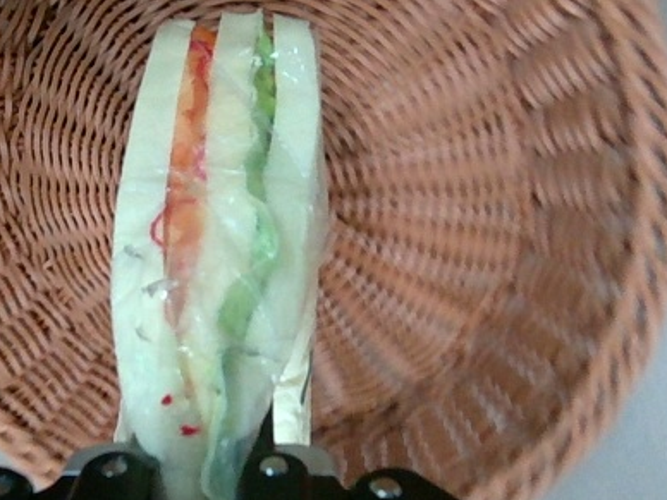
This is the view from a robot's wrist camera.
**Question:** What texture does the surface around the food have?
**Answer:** It has a woven texture of thin, interlaced reddish-brown strands.

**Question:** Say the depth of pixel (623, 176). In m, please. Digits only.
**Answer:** 0.216

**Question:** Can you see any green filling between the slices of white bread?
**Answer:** Yes, there is.

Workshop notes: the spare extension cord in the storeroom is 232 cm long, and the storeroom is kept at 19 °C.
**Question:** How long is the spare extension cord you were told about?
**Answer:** 232 cm

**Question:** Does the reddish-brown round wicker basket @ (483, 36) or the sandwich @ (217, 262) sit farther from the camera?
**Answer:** reddish-brown round wicker basket

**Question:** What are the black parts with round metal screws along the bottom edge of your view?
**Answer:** Your gripper's fingers

